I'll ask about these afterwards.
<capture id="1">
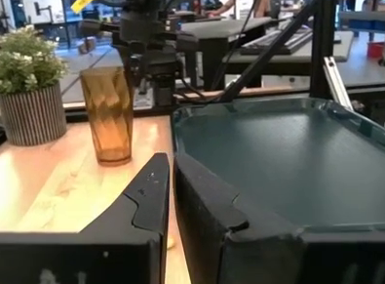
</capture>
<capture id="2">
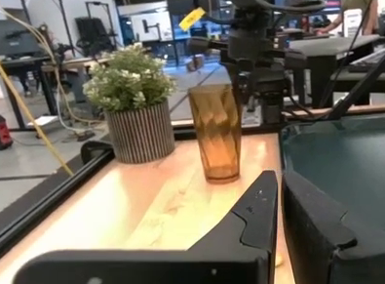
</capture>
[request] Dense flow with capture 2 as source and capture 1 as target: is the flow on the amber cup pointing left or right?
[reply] left
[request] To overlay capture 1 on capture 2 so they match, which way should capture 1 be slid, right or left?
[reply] right
